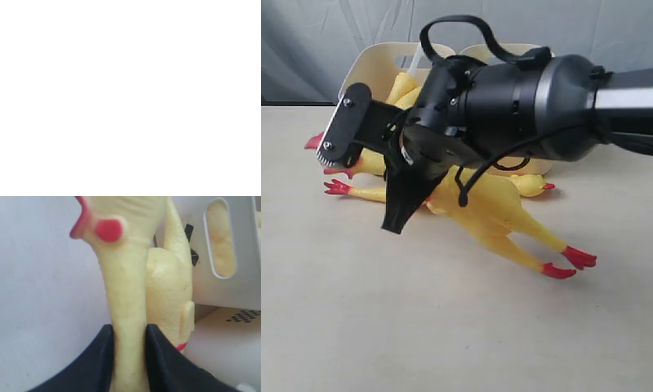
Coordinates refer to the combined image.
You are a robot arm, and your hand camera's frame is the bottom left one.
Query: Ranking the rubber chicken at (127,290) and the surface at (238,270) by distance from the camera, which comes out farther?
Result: The surface at (238,270).
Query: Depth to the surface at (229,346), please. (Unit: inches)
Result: 9.8 inches.
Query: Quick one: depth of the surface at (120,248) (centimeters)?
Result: 9.3 centimeters.
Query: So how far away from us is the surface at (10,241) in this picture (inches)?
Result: 8.1 inches.
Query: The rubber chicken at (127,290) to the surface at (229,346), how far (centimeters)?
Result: 20.7 centimeters.
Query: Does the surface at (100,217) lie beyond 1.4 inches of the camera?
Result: Yes.
